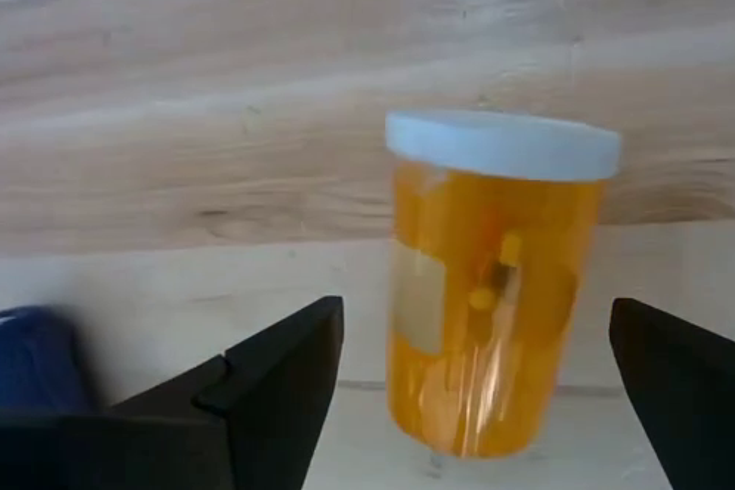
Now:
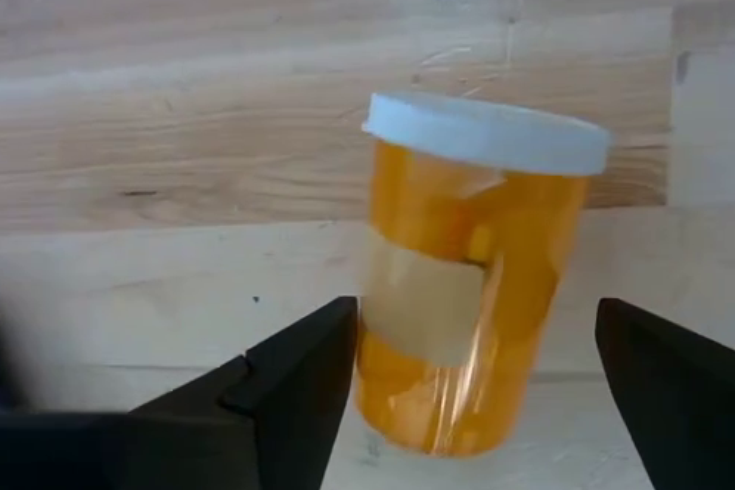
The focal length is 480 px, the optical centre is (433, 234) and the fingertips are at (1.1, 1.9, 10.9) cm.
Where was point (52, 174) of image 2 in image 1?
[135, 196]
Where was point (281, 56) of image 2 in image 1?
[348, 80]
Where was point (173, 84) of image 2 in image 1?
[247, 109]
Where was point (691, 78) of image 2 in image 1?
out of view
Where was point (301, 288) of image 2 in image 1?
[366, 301]
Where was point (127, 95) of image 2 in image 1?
[204, 120]
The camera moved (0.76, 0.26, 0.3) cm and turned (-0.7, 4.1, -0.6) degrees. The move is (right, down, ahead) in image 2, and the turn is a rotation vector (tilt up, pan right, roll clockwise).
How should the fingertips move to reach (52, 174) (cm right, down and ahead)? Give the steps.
Same point in image 1: (135, 196)
Lens distortion: small
Without the rotation = (135, 196) rotated by (0.7, -4.1, 0.6) degrees = (85, 185)
Disparity in x = 85 - 52 = 33 px
Pixels from centre = 85 - 433 = -348 px
Depth = (focal length * move right - pixels from centre * move ahead) / disparity = (480 * 0.76 - (-348) * 0.3) / 33 = (364.8 - (-104.4)) / 33 = 469.2 / 33 = 14.2 cm
Right of the camera = (x - centre x) * depth / focal length = (52 - 433) * 14.2 / 480 = -11.3 cm
Down from the camera = (y - centre y) * depth / focal length = (174 - 234) * 14.2 / 480 = -1.8 cm
Offset = (right, down, depth) - fingertips = (-11.3, -1.8, 14.2) - (1.1, 1.9, 10.9) = (-12.4, -3.7, 3.3) cm
Between the fingers? no
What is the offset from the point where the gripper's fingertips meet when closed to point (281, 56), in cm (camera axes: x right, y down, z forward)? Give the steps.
Same point in image 1: (348, 80)
Lens distortion: small
Without the rotation = (348, 80) rotated by (0.7, -4.1, 0.6) degrees = (313, 70)
Disparity in x = 313 - 281 = 32 px
Pixels from centre = 313 - 433 = -120 px
Depth = (focal length * move right - pixels from centre * move ahead) / disparity = (480 * 0.76 - (-120) * 0.3) / 32 = (364.8 - (-36)) / 32 = 400.8 / 32 = 12.5 cm
Right of the camera = (x - centre x) * depth / focal length = (281 - 433) * 12.5 / 480 = -4.0 cm
Down from the camera = (y - centre y) * depth / focal length = (56 - 234) * 12.5 / 480 = -4.6 cm
Offset = (right, down, depth) - fingertips = (-4.0, -4.6, 12.5) - (1.1, 1.9, 10.9) = (-5.1, -6.5, 1.6) cm
Between the fingers? no
